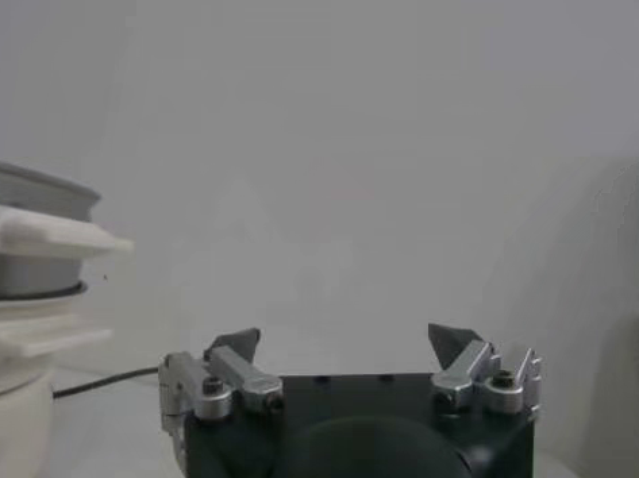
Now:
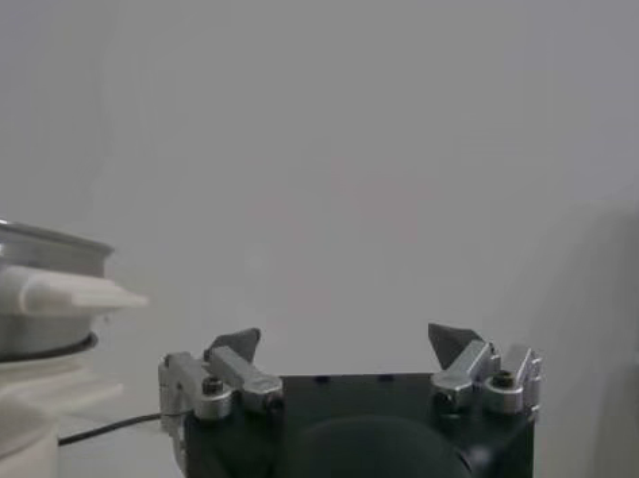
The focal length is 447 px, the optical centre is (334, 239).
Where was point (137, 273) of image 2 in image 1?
[133, 230]
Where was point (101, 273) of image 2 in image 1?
[88, 219]
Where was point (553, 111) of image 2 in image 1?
[559, 56]
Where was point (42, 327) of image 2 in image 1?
[24, 269]
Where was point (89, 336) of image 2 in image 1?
[79, 284]
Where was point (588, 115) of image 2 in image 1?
[596, 59]
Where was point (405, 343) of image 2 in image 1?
[405, 296]
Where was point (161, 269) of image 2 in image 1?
[157, 225]
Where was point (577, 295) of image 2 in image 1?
[580, 246]
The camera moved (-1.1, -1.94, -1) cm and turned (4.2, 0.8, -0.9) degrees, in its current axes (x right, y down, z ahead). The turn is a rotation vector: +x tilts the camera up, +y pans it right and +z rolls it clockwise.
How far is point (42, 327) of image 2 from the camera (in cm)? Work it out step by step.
In image 1: (24, 269)
Lens distortion: small
Without the rotation = (24, 269) rotated by (-4.2, -0.8, 0.9) degrees = (12, 298)
Shift in x = 12 - 42 = -30 px
Pixels from centre = 12 - 334 = -322 px
Depth = (focal length * move right - pixels from centre * move ahead) / shift = (447 * (-1.1) - (-322) * (-1)) / (-30) = (-491.7 - 322) / (-30) = -813.7 / (-30) = 27.1 cm
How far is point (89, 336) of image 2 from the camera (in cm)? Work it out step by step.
In image 1: (79, 284)
Lens distortion: small
Without the rotation = (79, 284) rotated by (-4.2, -0.8, 0.9) degrees = (67, 314)
Shift in x = 67 - 89 = -22 px
Pixels from centre = 67 - 334 = -267 px
Depth = (focal length * move right - pixels from centre * move ahead) / shift = (447 * (-1.1) - (-267) * (-1)) / (-22) = (-491.7 - 267) / (-22) = -758.7 / (-22) = 34.5 cm
